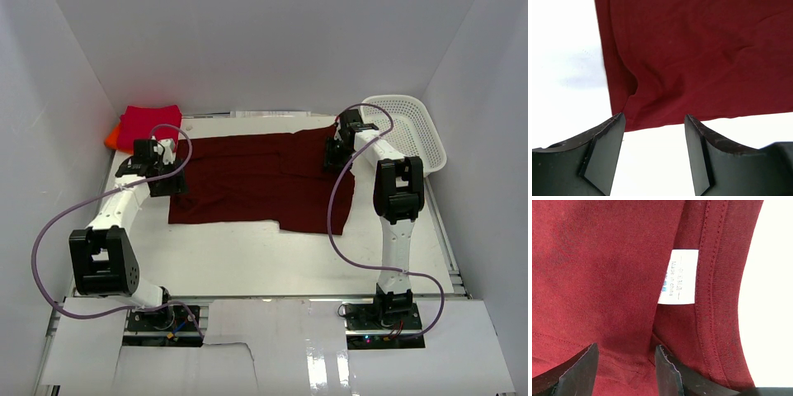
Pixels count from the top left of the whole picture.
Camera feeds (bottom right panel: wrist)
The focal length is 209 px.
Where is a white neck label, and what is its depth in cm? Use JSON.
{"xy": [680, 276], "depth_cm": 11.8}
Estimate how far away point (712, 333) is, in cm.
13.1
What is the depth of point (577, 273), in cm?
12.9
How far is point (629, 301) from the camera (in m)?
0.13
